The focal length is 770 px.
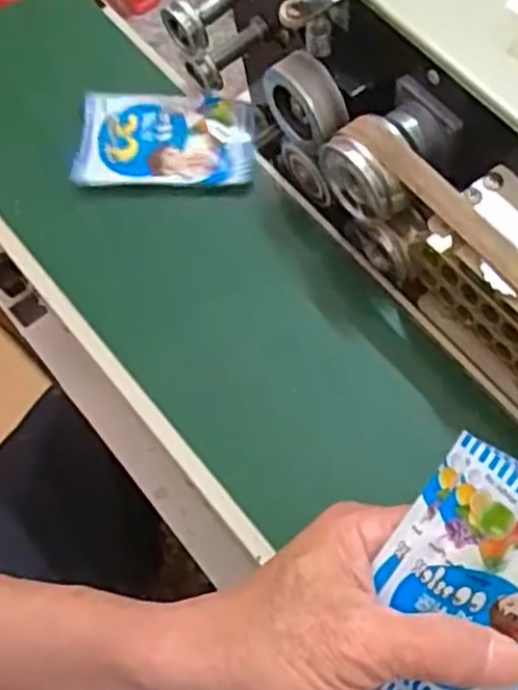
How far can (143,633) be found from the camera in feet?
0.97

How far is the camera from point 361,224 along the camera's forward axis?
42.5 centimetres

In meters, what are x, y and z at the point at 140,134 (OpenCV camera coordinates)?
(-0.070, -0.127, 0.498)

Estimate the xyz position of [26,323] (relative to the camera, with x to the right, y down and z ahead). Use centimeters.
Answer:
(-16.9, -1.4, 59.9)

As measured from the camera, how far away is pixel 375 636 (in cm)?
26.9

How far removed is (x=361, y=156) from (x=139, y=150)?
0.537 ft

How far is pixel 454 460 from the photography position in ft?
0.92

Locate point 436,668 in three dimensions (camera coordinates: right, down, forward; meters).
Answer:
(0.064, 0.117, 0.266)

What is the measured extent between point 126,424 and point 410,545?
35.1 centimetres

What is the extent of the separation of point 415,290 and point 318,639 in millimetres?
227

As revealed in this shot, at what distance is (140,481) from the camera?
580mm

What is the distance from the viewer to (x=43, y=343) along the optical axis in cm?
63.1

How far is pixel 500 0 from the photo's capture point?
37.8 centimetres

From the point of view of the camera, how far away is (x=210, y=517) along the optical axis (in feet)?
1.78

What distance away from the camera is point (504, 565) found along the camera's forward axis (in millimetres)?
269
